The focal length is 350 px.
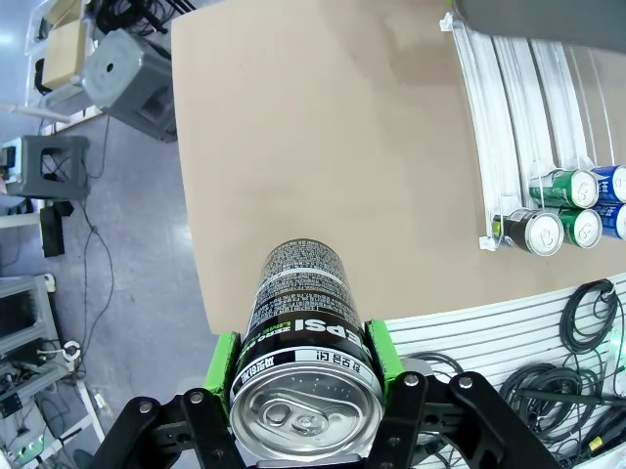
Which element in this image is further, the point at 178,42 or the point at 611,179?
the point at 178,42

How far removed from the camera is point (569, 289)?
2.097ft

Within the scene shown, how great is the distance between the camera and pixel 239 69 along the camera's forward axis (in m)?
0.541

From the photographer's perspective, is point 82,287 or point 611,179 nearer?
point 611,179

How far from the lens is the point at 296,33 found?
1.711ft

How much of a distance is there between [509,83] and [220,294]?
0.602m

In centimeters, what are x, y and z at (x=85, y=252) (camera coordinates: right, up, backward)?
(-122.1, -7.6, -165.0)

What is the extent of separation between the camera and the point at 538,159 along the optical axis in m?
0.485

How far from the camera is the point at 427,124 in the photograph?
1.679 ft

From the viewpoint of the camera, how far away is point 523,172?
0.492 metres

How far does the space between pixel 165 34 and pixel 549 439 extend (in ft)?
6.970

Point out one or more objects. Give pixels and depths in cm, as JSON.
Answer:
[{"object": "black Pepsi can", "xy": [298, 313], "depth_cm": 13.9}]

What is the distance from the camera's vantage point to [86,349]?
171.5 cm

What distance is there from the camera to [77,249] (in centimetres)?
165.8

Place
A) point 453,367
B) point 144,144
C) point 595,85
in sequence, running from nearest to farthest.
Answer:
point 595,85
point 453,367
point 144,144

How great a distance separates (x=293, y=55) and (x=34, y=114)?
1672mm

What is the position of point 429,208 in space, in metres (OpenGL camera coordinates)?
(0.183, 0.046, -0.528)

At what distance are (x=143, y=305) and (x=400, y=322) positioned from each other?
1.386m
